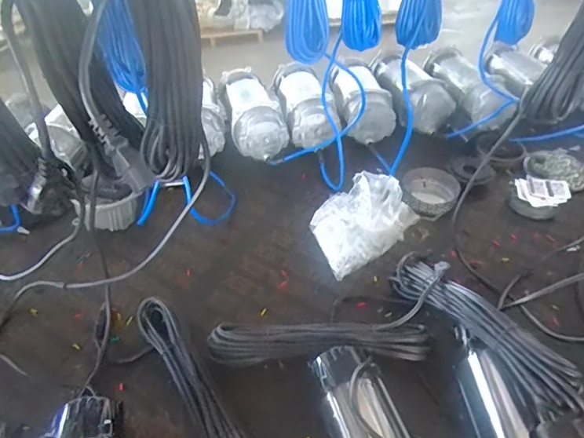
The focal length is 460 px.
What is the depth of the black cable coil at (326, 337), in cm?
73.2
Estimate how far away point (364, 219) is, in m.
0.863
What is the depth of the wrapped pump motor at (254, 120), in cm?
117.5
